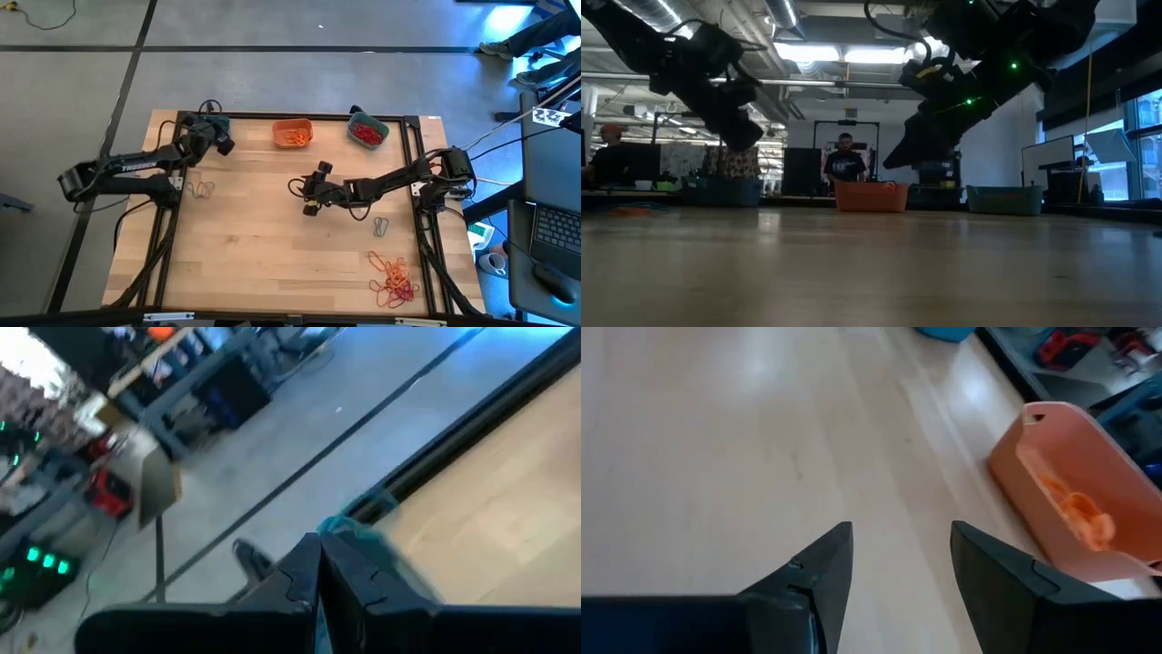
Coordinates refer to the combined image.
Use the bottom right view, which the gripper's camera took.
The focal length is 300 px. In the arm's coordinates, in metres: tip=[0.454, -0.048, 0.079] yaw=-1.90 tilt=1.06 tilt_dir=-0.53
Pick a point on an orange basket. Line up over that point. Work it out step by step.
Orange basket: pixel (1073, 500)
Where the gripper would land: (839, 608)
Gap right in the image ≈ 0.196 m
Gap up in the image ≈ 0.103 m
Image right, in the arm's axes = (cos(yaw), sin(yaw)) = (cos(-1.90), sin(-1.90)) = (-0.323, -0.946)
Image up, in the arm's axes = (-sin(yaw), cos(yaw)) = (0.946, -0.323)
Move = gap right · image right + gap up · image up = 0.196 · (-0.323, -0.946) + 0.103 · (0.946, -0.323) = (0.034, -0.219) m
Goal = tip + move = (0.454, -0.048) + (0.034, -0.219) = (0.488, -0.267) m
Length of the move = √(0.034² + (-0.219)²) = 0.222 m
Already lined up (within 0.02 m)? 0.222 ≥ 0.02, so no
